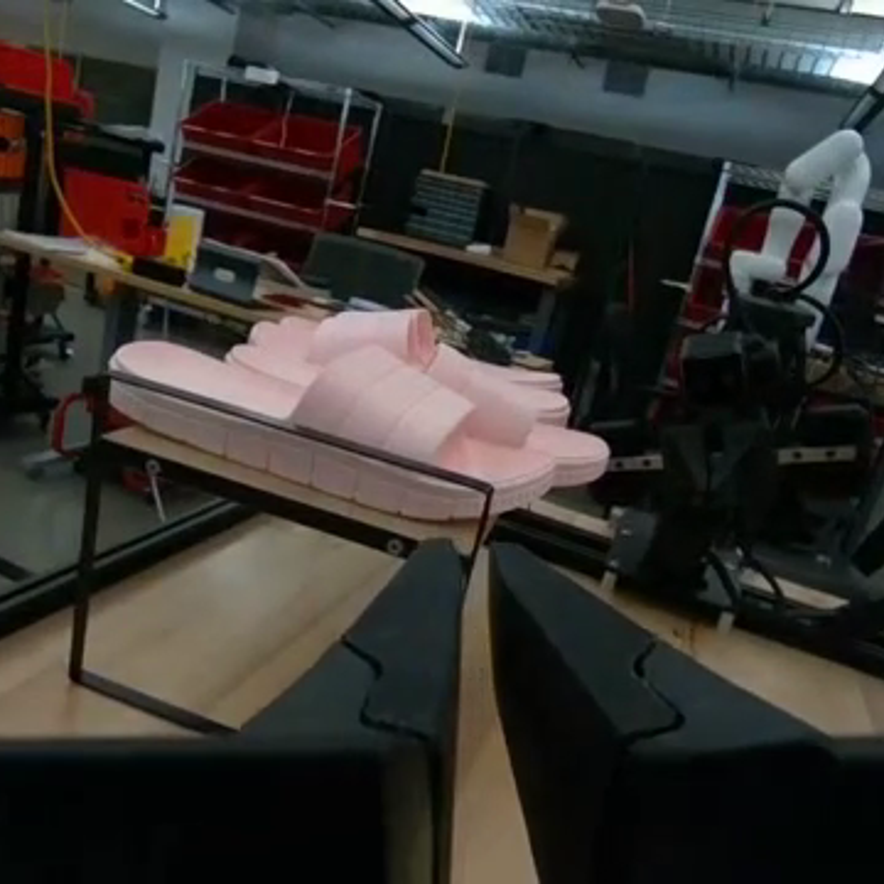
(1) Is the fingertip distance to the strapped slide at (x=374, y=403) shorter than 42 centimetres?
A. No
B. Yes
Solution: B.
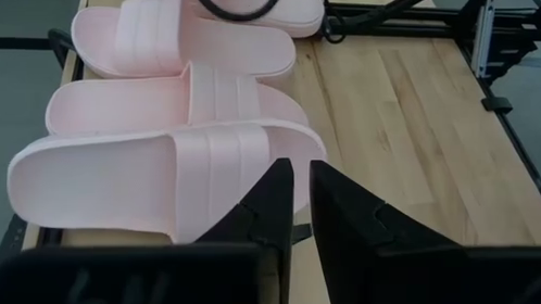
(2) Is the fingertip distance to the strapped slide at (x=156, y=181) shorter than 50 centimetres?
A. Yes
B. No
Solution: A.
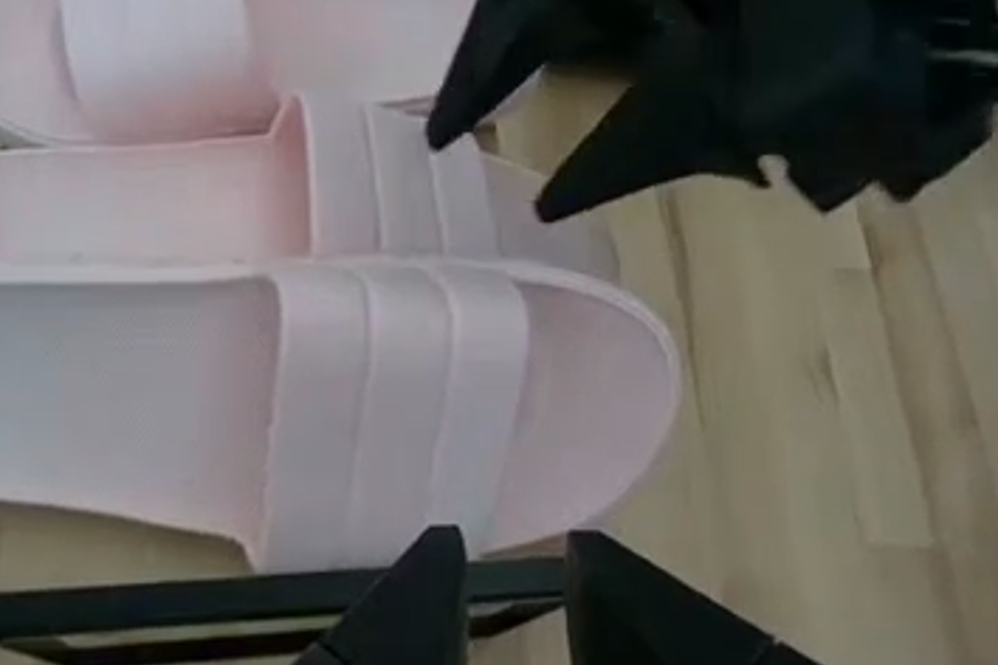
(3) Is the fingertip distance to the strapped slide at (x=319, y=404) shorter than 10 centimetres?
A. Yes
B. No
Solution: B.
